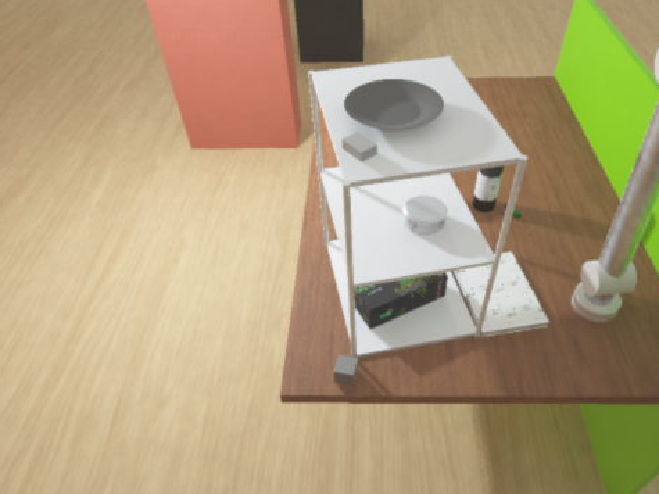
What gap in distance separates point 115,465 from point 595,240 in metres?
1.545

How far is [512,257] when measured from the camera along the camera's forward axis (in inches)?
47.66

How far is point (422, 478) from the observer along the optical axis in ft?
4.840

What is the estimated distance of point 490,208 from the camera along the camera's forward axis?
1.354m

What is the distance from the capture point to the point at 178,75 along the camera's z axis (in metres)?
2.524

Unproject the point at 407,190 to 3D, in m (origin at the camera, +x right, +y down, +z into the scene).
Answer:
(0.166, -0.119, 1.073)

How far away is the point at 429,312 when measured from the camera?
1116 millimetres

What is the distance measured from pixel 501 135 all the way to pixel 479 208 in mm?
576

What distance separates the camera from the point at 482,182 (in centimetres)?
130.3

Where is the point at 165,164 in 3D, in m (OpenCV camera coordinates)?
(-0.852, -0.429, 2.729)

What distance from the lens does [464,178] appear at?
4.829 ft

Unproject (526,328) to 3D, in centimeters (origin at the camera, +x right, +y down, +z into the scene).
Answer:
(43.1, 17.7, 107.5)

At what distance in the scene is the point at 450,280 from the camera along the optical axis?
46.44 inches

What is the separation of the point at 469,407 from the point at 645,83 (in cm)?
106.5

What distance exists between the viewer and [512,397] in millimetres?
967
